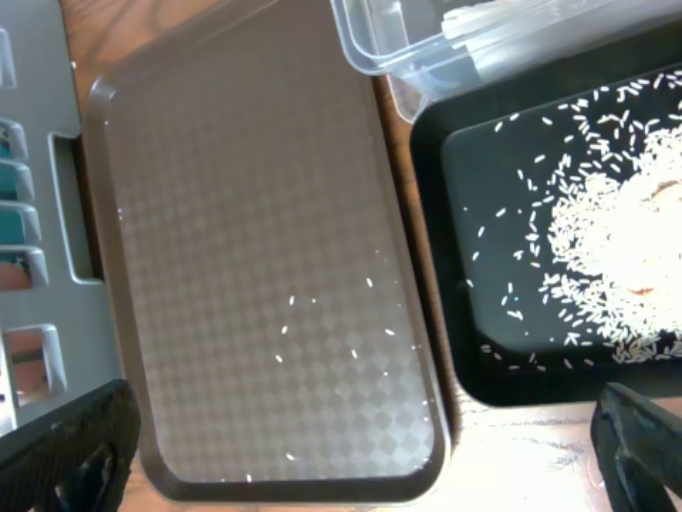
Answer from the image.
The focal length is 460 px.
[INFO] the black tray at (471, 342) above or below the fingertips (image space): above
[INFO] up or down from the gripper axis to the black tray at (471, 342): down
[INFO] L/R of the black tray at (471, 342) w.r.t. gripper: right
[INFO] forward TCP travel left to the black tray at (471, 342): 18.8 cm
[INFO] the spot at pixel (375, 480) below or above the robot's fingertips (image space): below
